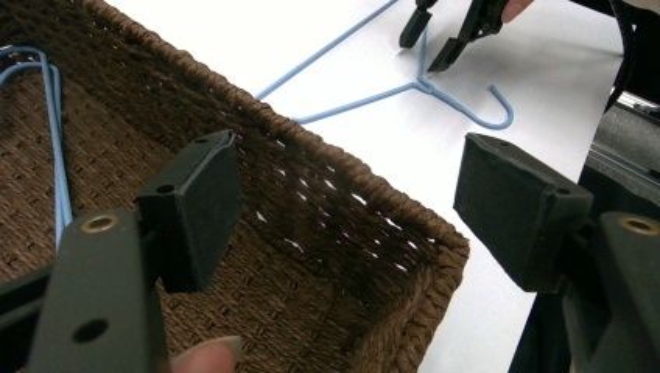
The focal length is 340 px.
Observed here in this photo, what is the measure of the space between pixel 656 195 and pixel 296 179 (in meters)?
1.471

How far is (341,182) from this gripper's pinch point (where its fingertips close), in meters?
0.030

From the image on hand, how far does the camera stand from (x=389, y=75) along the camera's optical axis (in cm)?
35.2

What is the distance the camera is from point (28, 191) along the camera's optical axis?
0.233m

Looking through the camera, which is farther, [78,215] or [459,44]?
[459,44]

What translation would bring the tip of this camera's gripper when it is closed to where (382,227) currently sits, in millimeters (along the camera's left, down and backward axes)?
(-17, 22, -31)

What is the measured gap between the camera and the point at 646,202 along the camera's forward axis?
1.185 ft

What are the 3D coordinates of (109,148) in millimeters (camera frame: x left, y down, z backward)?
(171, -30, -260)

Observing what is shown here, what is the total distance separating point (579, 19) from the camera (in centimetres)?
45.3

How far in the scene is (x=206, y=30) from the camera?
35.7 cm

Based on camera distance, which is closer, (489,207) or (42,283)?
(42,283)

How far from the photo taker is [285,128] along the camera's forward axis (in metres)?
0.138

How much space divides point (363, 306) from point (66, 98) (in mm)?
293

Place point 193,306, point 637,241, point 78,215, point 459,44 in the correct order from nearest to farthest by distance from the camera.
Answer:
point 637,241 → point 193,306 → point 78,215 → point 459,44

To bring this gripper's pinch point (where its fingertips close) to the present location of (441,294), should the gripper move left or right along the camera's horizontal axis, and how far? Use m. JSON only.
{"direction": "right", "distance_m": 0.030}

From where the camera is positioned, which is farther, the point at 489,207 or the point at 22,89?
the point at 22,89

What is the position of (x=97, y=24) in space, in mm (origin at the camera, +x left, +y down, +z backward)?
(127, -89, -183)

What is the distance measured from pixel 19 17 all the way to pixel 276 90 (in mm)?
207

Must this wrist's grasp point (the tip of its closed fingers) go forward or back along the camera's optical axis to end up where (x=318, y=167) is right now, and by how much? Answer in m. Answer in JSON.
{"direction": "forward", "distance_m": 0.033}

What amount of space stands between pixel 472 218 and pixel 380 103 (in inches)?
9.16

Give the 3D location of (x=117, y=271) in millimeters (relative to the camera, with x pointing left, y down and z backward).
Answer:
(38, 15, -61)

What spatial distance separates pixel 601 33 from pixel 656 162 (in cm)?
112.0

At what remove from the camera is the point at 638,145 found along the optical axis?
124.4 cm

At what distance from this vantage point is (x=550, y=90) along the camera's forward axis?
36.7 centimetres

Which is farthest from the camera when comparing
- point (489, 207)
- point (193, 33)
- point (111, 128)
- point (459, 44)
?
point (193, 33)

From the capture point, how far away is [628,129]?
128.6 cm

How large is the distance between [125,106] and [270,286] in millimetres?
182
